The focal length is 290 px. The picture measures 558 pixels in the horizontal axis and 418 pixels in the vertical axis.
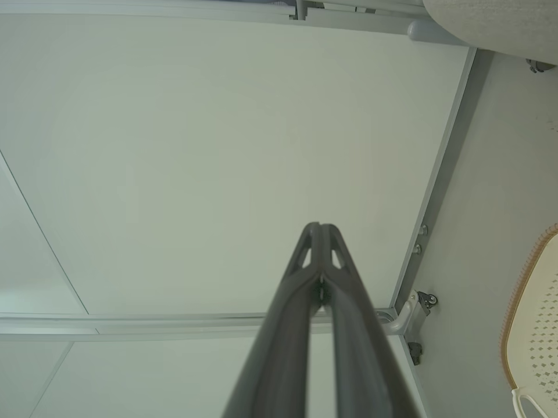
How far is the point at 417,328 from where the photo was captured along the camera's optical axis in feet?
3.329

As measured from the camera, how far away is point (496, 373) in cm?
61.6

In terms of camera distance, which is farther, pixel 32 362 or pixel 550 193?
pixel 32 362

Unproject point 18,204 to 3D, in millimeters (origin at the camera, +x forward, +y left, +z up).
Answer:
(881, 752, 14)

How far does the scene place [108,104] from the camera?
72.8 centimetres

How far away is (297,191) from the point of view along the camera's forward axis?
0.837 m

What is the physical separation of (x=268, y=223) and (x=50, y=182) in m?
0.612

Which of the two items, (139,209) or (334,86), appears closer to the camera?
(334,86)

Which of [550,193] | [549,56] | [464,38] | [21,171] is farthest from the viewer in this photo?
[21,171]

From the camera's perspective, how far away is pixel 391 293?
106.3cm

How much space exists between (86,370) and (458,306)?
3.832ft

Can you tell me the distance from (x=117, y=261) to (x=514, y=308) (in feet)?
3.523

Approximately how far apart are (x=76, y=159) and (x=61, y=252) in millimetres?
364

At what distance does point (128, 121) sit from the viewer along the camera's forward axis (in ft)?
2.452

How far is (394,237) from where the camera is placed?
3.016 feet

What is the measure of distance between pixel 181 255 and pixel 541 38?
983 mm

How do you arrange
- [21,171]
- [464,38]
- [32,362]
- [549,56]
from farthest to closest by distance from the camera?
[32,362] → [21,171] → [464,38] → [549,56]

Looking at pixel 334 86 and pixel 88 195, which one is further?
pixel 88 195

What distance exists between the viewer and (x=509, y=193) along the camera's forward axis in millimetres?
584

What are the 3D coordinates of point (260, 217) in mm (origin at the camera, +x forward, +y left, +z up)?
(888, 55, -26)

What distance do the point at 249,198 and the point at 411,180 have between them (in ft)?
1.591

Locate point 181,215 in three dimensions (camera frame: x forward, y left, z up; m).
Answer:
(0.891, 0.291, -0.019)

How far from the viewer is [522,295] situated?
390 mm
